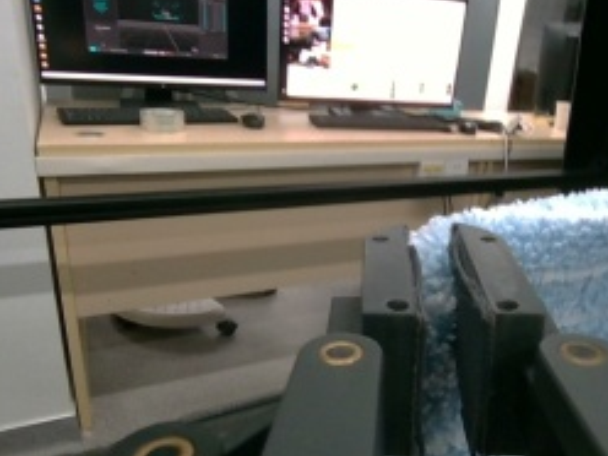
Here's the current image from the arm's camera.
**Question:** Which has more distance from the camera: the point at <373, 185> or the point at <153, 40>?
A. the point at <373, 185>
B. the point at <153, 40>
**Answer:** B

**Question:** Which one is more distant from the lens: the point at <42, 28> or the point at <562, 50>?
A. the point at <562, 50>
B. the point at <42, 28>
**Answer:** A

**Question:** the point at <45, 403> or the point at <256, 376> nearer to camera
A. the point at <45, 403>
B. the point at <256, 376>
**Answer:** A

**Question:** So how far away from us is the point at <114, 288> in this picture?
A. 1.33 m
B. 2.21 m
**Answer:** A

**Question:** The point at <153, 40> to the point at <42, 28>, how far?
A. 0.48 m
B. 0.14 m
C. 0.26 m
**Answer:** C

